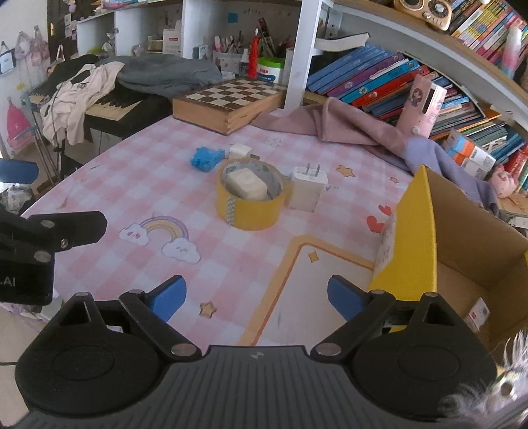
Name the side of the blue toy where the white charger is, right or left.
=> right
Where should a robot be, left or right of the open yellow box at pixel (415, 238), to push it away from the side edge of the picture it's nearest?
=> right
